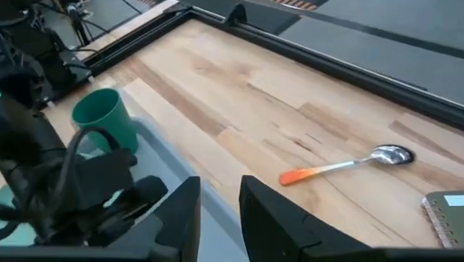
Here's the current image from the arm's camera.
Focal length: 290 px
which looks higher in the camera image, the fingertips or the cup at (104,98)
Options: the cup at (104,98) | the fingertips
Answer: the cup at (104,98)
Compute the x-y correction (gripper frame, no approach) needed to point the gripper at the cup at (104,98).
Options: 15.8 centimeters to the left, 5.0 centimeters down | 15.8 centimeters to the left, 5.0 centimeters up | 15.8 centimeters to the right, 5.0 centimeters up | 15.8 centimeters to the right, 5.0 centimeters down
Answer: 15.8 centimeters to the left, 5.0 centimeters down
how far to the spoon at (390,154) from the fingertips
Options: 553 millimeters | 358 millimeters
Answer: 358 millimeters
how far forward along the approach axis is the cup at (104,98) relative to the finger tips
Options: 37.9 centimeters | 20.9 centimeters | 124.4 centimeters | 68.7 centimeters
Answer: 37.9 centimeters
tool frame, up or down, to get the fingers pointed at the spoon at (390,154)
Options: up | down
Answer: down
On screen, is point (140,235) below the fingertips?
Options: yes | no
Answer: yes
